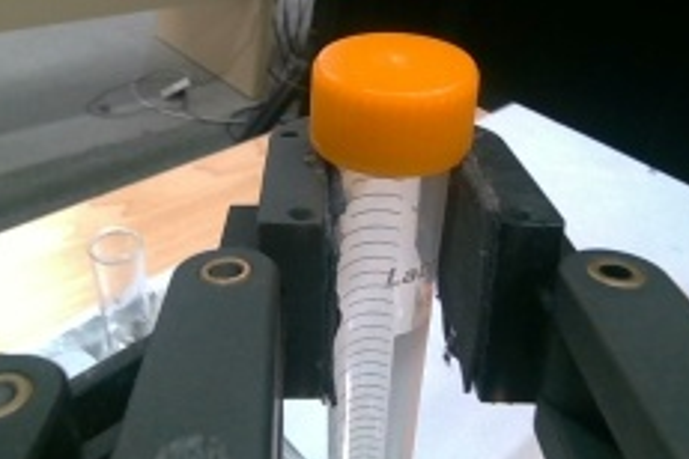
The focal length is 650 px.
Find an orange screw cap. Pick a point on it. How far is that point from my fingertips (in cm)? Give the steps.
Where the fingertips would meet: pixel (370, 175), depth ≈ 11.2 cm
Orange screw cap: pixel (392, 105), depth ≈ 8.6 cm
Ahead = object depth - fingertip depth = 8.6 - 11.2 = -2.6 cm
Right of the fingertips ≈ 0.1 cm
Down from the fingertips ≈ -1.0 cm
Straight-line distance = sqrt(ahead^2 + right^2 + down^2) = sqrt((-2.6)^2 + 0.1^2 + (-1.0)^2) = 2.8 cm
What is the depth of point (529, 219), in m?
0.079
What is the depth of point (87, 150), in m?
1.673
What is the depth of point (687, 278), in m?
0.391
